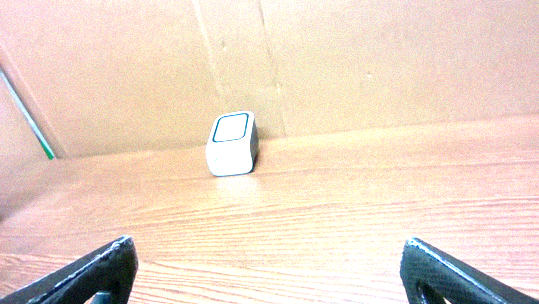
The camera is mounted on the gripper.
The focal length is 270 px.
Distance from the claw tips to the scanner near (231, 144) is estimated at 43.8 cm.
